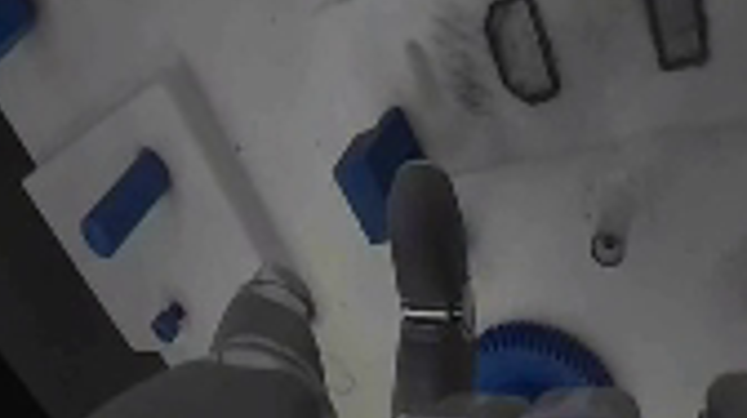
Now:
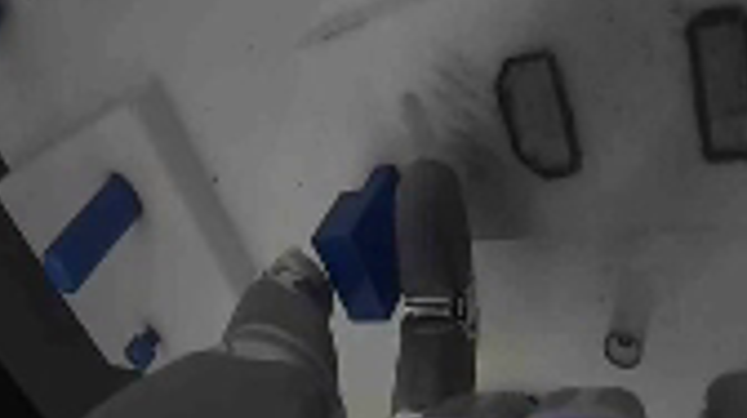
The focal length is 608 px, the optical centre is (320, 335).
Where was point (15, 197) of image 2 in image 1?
[45, 187]
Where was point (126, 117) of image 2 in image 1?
[158, 95]
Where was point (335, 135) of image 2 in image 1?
[349, 87]
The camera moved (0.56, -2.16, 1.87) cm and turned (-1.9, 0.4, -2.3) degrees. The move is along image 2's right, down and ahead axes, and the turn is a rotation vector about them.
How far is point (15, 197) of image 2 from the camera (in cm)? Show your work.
In image 1: (45, 187)
Lens distortion: too large to triangulate
Depth by eye ≈ 25.1 cm
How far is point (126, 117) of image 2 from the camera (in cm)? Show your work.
In image 1: (158, 95)
Lens distortion: too large to triangulate
Depth by eye ≈ 17.5 cm
